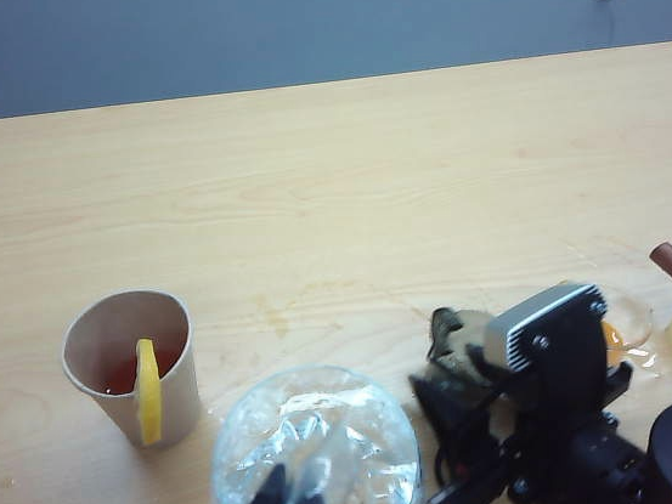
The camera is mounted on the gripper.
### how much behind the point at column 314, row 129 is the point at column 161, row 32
0.817 metres

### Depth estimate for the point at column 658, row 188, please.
0.573 metres

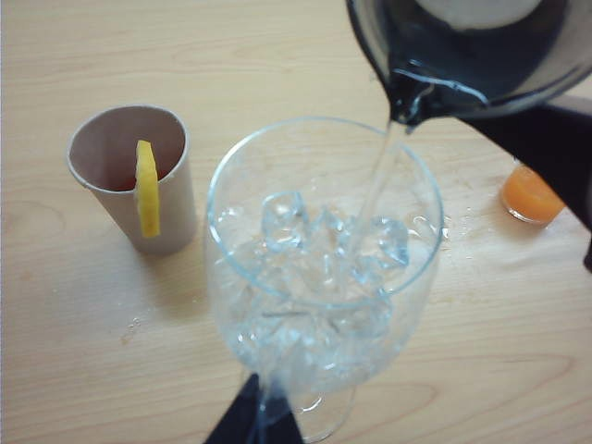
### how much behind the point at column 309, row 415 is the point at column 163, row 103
0.155 metres

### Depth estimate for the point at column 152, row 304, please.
0.304 metres

